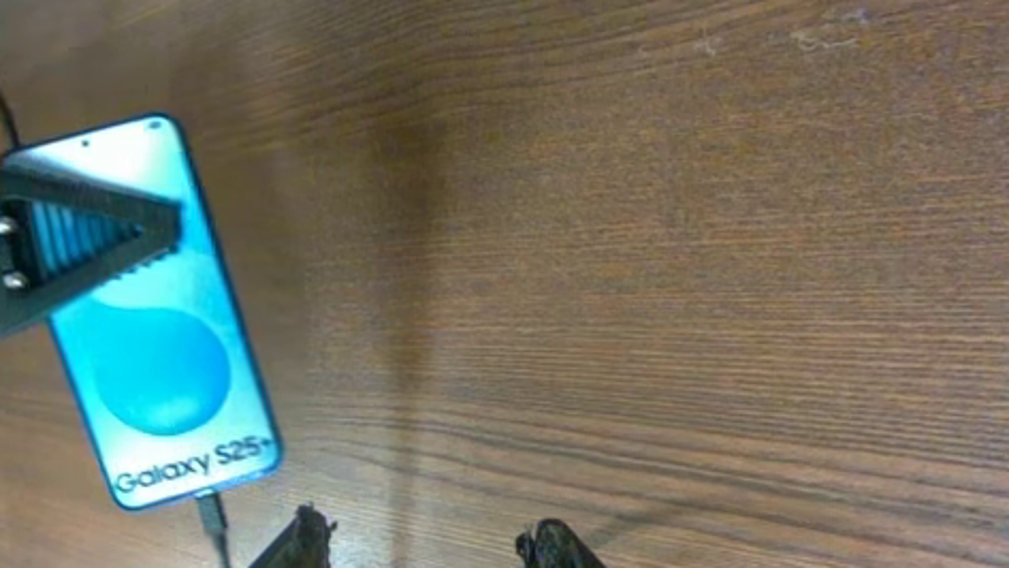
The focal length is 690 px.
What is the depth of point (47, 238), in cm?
26.3
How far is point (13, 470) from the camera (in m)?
0.55
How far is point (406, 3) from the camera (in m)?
0.32
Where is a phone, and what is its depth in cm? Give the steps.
Location: (150, 336)
Opposite edges: (57, 339), (229, 284)
Size in the image = sqrt((229 - 57)**2 + (339 - 284)**2) = 181 px
True size ~ 7.2 cm
Depth = focal length * true size / size in the image = 690 * 7.2 / 181 = 27.4 cm
